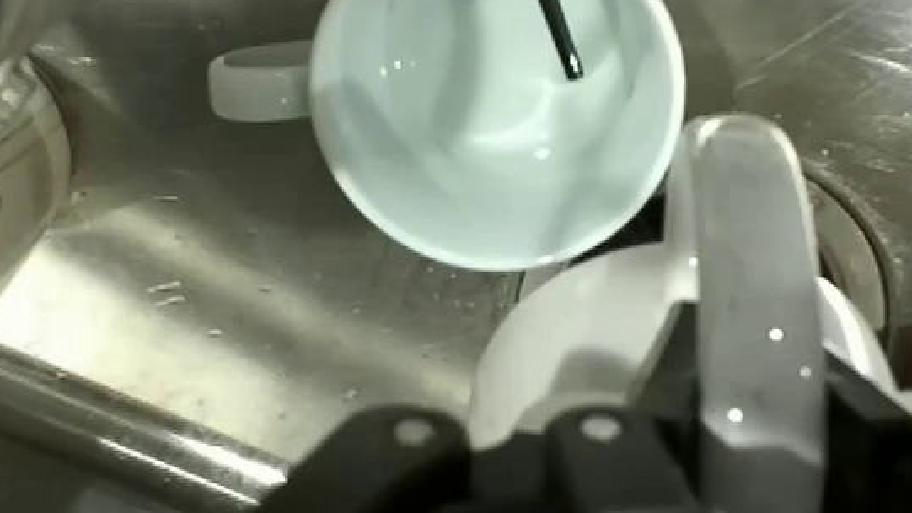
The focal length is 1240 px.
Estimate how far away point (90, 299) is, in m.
0.391
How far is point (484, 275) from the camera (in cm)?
38.3
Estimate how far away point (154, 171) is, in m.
0.375
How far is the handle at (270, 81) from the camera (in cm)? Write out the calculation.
True size ≈ 2.5 cm
Opposite edges: (209, 81), (309, 81)
Size in the image = 309 - 209 = 100 px
Distance from the camera = focal length · true size / size in the image = 1240 · 2.5 / 100 = 31.0 cm
